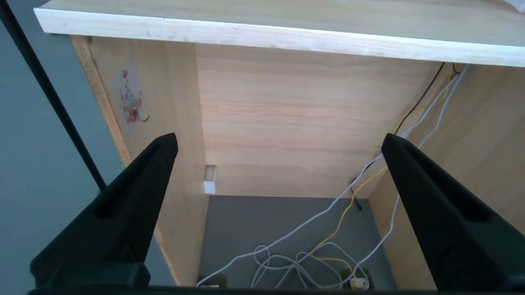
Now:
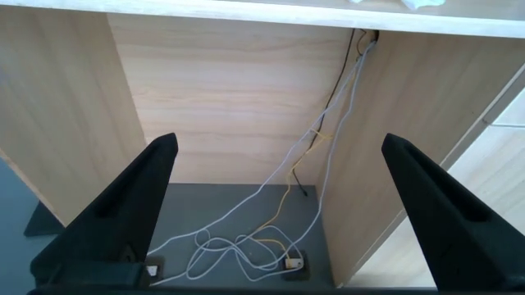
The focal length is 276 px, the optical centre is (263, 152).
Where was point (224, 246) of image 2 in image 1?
[285, 264]
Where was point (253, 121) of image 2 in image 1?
[322, 136]
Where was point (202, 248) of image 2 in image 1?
[263, 266]
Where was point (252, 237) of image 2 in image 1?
[313, 254]
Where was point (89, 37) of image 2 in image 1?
[185, 51]
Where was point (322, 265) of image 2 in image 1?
[387, 284]
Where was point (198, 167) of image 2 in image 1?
[252, 181]
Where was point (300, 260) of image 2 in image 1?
[365, 279]
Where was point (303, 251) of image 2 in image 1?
[366, 270]
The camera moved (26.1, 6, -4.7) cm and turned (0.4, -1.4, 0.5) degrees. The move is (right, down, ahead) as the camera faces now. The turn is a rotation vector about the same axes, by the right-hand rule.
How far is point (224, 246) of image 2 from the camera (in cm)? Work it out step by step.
Same point in image 1: (285, 264)
Lens distortion: small
Corrected for the turn = (285, 264) rotated by (-0.4, 1.4, -0.5) degrees = (293, 266)
Parallax in x = 293 - 224 = 69 px
Pixels from centre = 293 - 263 = 30 px
Depth = (focal length * move right - pixels from centre * move ahead) / parallax = (276 * 26.1 - 30 * (-4.7)) / 69 = (7203.6 - (-141)) / 69 = 7344.6 / 69 = 106.4 cm
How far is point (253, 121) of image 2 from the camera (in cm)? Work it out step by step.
Same point in image 1: (322, 136)
Lens distortion: small
Corrected for the turn = (322, 136) rotated by (-0.4, 1.4, -0.5) degrees = (329, 137)
Parallax in x = 329 - 253 = 76 px
Pixels from centre = 329 - 263 = 66 px
Depth = (focal length * move right - pixels from centre * move ahead) / parallax = (276 * 26.1 - 66 * (-4.7)) / 76 = (7203.6 - (-310.2)) / 76 = 7513.8 / 76 = 98.9 cm
